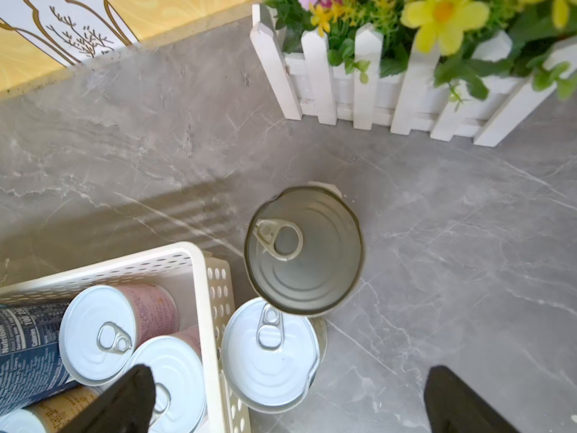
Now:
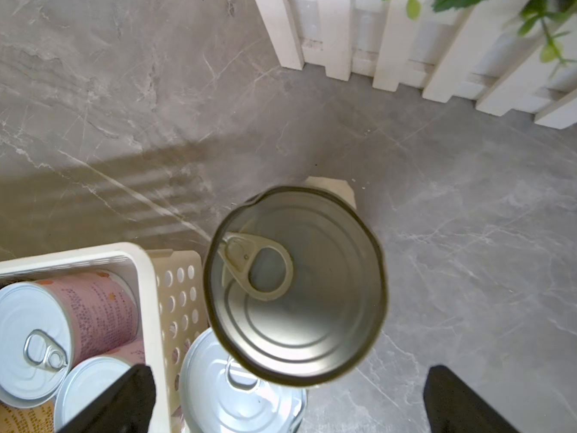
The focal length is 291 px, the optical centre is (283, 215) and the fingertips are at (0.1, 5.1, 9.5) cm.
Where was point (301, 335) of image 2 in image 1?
[310, 281]
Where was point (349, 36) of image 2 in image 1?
[332, 95]
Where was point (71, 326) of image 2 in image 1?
[135, 317]
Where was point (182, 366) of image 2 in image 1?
[222, 339]
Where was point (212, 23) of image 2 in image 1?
[233, 92]
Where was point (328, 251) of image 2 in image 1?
[324, 224]
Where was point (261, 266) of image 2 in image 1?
[282, 239]
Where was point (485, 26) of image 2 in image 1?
[416, 83]
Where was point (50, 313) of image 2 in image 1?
[119, 307]
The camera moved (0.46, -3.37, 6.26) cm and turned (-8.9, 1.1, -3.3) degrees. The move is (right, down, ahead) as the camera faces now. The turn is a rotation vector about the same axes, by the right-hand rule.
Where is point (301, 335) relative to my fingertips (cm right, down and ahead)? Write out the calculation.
Same point in image 1: (310, 281)
Lens distortion: small
Corrected for the turn = (310, 281) rotated by (8.9, -1.1, 3.3) degrees = (301, 236)
Disparity in y = 236 − 335 = -99 px
Pixels from centre = 236 − 215 = 21 px
Depth = (focal length × move down − pixels from centre × move ahead) / disparity = (291 × (-3.37) − 21 × 6.26) / (-99) = (-980.67 − 131.46) / (-99) = -1112.13 / (-99) = 11.2 cm
Right of the camera ≈ 0.7 cm
Down from the camera ≈ 4.3 cm
From the fingertips = (right, down, depth) − fingertips = (0.7, 4.3, 11.2) − (0.1, 5.1, 9.5) = (0.6, -0.8, 1.7) cm
If I closed now, would that point be between the fingertips? no
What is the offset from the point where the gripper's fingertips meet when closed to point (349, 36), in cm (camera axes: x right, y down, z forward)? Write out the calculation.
Same point in image 1: (332, 95)
Lens distortion: small, but non-square pixels can throw off triangulation
Depth by eye ≈ 17.3 cm
Right of the camera ≈ 3.9 cm
Down from the camera ≈ -9.9 cm
From the fingertips = (right, down, depth) − fingertips = (3.9, -9.9, 17.3) − (0.1, 5.1, 9.5) = (3.8, -15.0, 7.8) cm
If I closed now, would that point be between the fingertips? no
